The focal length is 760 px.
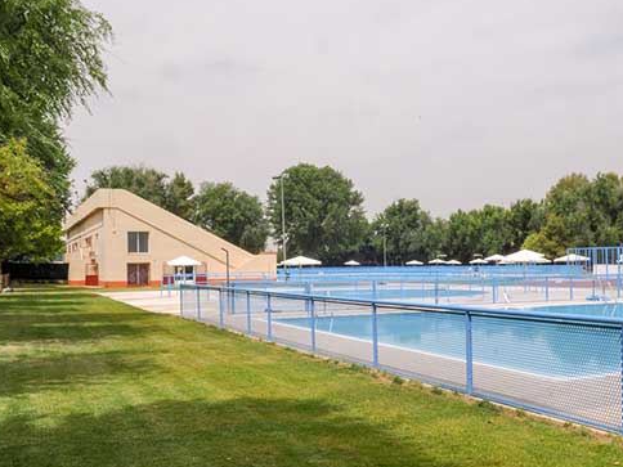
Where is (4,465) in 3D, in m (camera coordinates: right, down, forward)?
(-2.76, 2.10, 6.99)

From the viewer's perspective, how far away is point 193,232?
7483 cm

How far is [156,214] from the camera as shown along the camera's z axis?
75.0 m

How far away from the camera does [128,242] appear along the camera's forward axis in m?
73.2

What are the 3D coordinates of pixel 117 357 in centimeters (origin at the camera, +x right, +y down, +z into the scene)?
(-388, 250, 1551)

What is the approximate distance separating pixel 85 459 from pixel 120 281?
66880 mm

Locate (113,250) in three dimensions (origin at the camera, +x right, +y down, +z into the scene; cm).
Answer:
(-1834, 163, 7253)

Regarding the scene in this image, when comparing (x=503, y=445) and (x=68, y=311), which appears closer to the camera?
(x=503, y=445)

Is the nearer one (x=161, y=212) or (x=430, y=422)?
(x=430, y=422)

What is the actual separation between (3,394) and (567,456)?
8107mm

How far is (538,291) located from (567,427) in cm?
2991

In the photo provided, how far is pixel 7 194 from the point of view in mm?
25811

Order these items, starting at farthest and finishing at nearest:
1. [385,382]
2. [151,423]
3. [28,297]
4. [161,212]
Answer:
[161,212]
[28,297]
[385,382]
[151,423]

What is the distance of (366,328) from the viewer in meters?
14.9

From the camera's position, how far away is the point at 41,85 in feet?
57.3

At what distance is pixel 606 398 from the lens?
7669mm

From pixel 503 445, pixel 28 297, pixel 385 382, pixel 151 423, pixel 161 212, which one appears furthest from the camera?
pixel 161 212

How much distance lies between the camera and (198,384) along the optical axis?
38.1ft

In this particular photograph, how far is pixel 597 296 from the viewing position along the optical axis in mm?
32321

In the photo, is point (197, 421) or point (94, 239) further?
point (94, 239)

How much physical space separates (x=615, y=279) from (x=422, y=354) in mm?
29484

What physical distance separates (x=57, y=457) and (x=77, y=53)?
46.9 ft

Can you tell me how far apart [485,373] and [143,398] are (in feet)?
15.3
